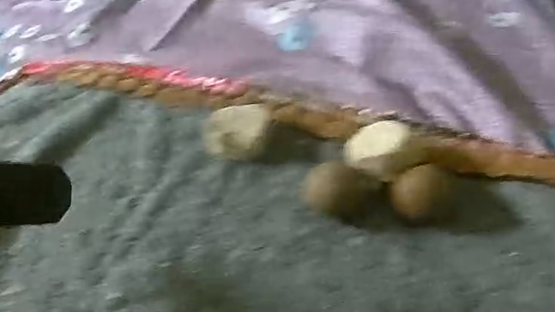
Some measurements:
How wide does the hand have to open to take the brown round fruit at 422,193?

Roughly 0.9 inches.

